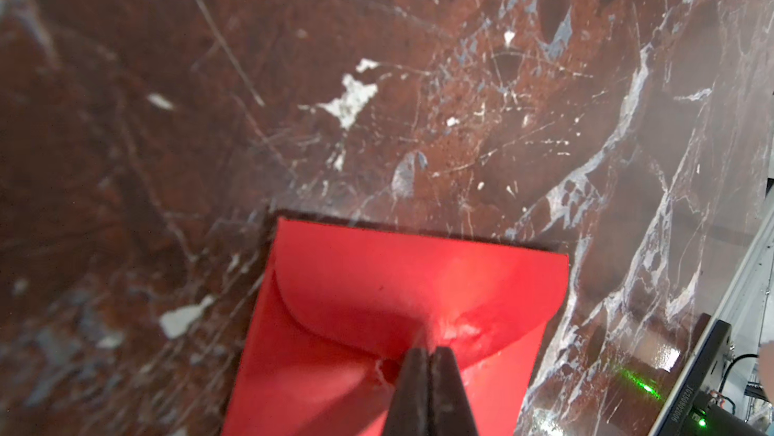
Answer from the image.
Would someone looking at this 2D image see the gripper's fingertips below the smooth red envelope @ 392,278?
yes
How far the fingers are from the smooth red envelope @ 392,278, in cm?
approx. 2.7cm
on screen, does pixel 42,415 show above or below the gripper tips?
below
